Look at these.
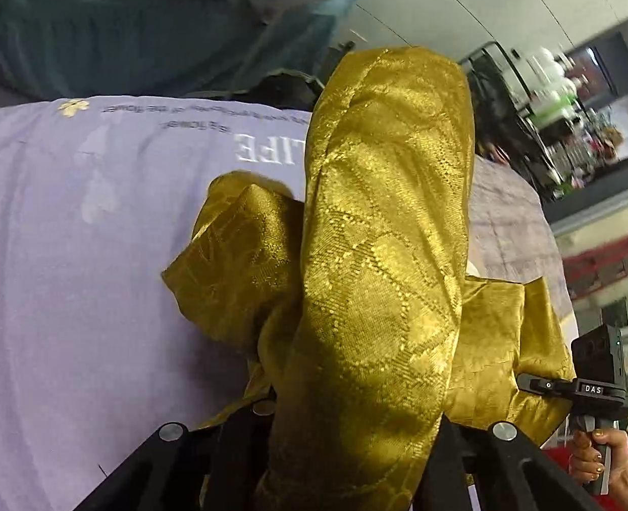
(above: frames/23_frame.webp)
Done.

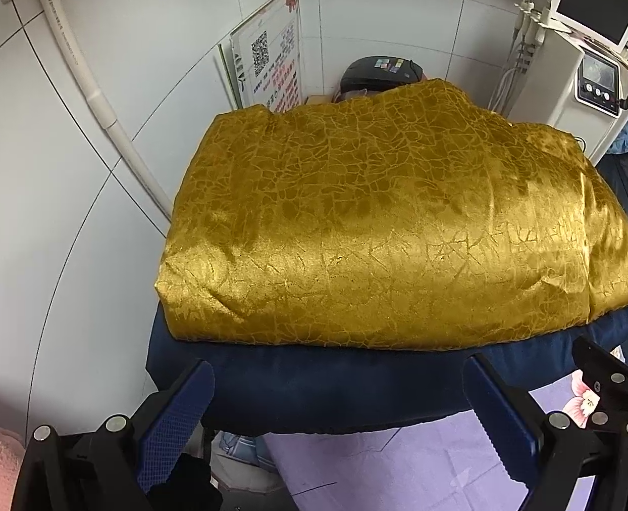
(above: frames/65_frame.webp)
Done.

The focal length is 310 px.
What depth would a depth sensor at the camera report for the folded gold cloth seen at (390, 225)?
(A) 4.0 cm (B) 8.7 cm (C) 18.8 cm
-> C
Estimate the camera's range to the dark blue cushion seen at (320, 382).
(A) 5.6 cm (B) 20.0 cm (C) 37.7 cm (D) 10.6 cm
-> B
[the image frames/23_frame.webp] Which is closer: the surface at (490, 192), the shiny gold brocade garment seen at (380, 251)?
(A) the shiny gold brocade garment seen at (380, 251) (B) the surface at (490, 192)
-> A
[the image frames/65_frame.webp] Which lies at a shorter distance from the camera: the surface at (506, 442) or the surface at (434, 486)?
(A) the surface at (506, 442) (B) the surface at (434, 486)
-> A
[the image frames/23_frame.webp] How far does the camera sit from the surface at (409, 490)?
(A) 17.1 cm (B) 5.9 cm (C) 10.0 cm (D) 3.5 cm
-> B
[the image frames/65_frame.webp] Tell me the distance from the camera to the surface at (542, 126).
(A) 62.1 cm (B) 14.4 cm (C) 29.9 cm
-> C
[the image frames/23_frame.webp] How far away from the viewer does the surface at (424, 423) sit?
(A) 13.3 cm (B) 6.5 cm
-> B
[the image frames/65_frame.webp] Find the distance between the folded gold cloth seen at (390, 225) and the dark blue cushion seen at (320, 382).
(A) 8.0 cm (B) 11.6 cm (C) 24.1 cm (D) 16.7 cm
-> B
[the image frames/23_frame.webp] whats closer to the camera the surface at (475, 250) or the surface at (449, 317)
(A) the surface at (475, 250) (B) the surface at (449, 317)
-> B
